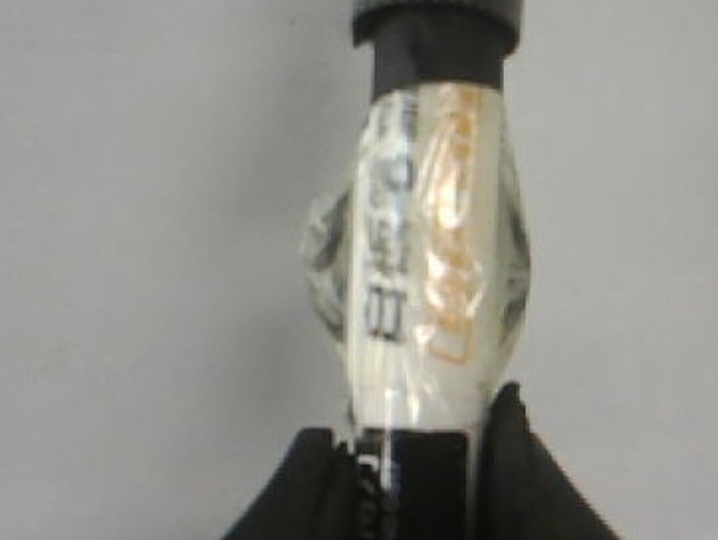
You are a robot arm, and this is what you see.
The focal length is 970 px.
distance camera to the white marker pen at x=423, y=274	4.3 inches.
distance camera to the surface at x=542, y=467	4.2 inches.
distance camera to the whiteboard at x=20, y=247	6.8 inches.
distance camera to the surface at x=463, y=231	4.4 inches.
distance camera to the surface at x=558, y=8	6.5 inches.
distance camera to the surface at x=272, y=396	7.2 inches.
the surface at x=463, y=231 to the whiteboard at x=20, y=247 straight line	3.7 inches.
